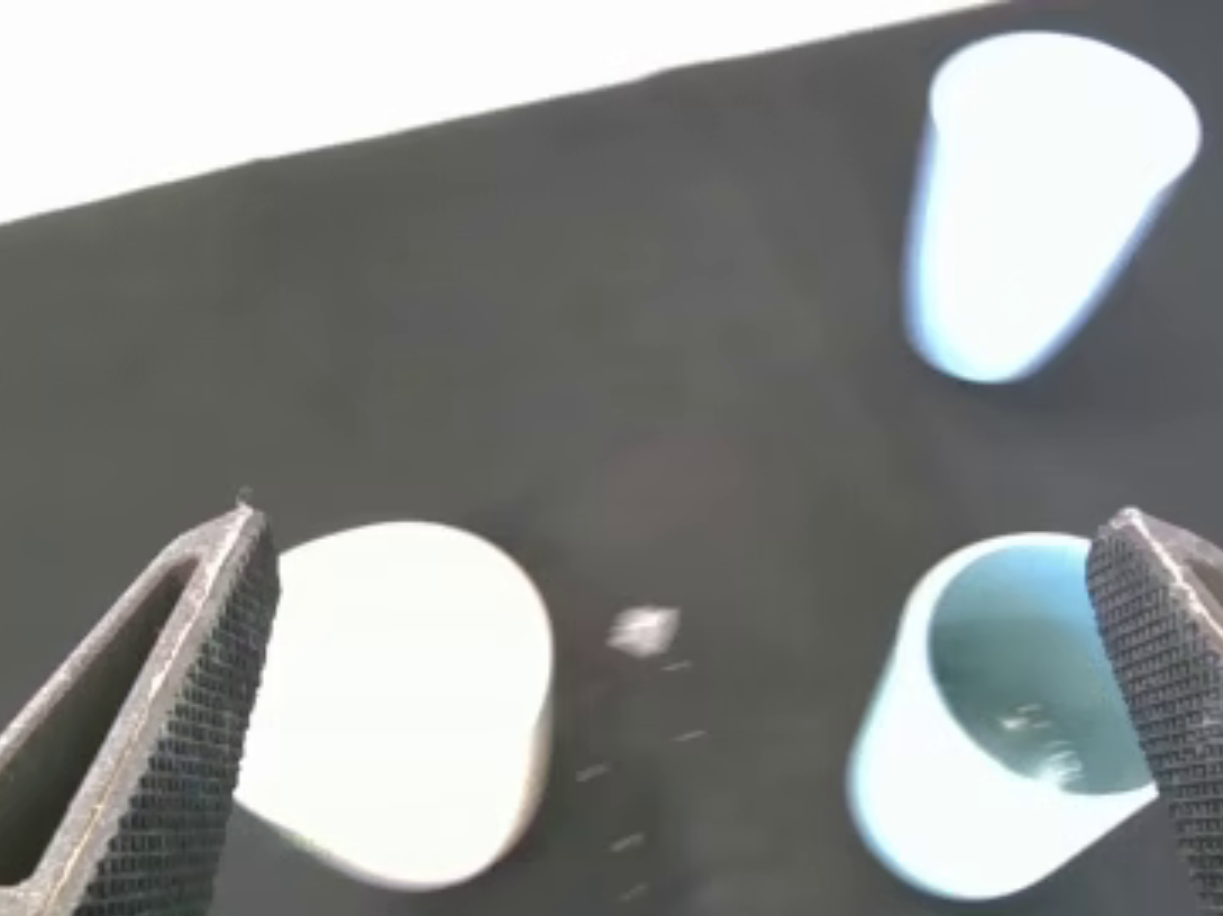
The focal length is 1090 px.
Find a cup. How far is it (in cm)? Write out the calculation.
Pixel: (1062, 129)
Edge pixels: (923, 139), (1122, 265)
Apparent span = sqrt((1122 - 923)^2 + (265 - 139)^2) = 236 px
Actual span: about 7.9 cm
Distance = focal length * actual span / apparent span = 1090 * 7.9 / 236 = 36.5 cm
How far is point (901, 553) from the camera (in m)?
0.38
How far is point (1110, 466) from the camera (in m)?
0.39
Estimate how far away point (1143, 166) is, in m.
0.34
